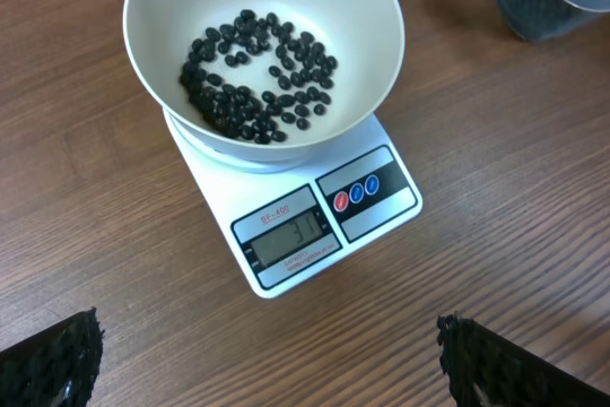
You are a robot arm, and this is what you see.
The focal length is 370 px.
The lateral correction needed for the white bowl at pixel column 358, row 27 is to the right.
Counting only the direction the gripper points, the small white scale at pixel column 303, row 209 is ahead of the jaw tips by 17.5 centimetres.
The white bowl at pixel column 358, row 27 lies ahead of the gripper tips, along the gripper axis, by 22.2 centimetres.
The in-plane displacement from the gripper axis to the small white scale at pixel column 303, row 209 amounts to 1.8 centimetres right and 5.3 centimetres down.
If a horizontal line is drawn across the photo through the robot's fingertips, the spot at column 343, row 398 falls below it.
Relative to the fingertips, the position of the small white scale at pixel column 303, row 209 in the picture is higher.
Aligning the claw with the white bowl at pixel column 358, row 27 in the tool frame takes 5.7 centimetres right and 7.1 centimetres up.
